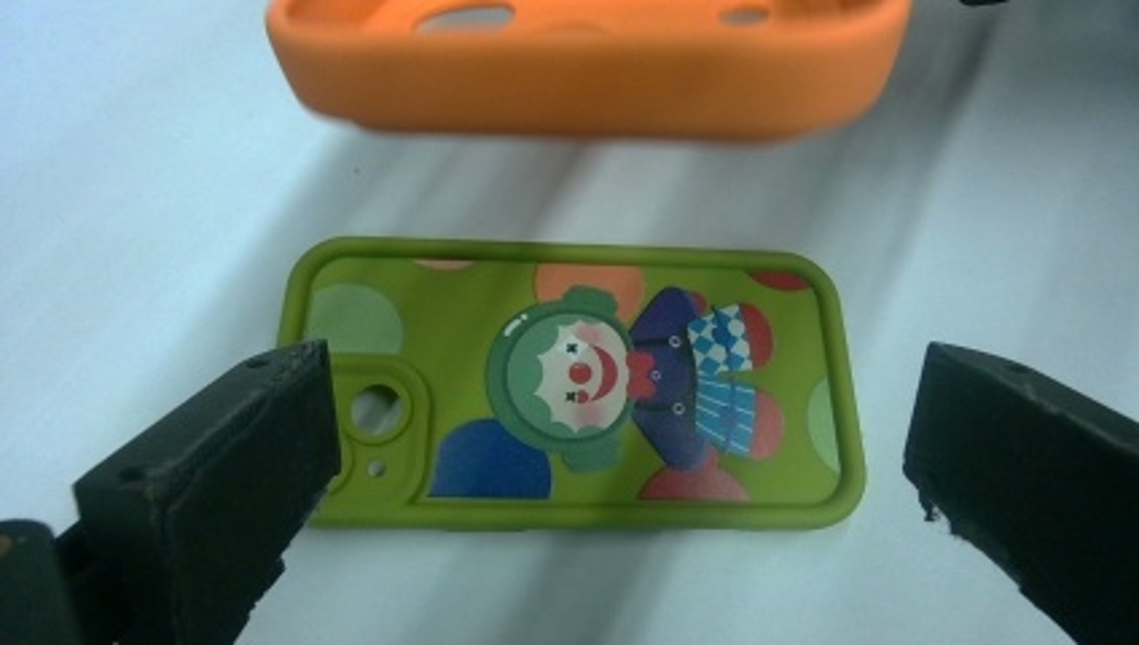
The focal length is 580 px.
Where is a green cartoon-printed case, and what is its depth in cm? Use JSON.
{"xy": [584, 385], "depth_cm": 15.1}
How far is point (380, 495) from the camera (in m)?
0.138
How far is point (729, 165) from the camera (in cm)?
19.1
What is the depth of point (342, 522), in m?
0.136
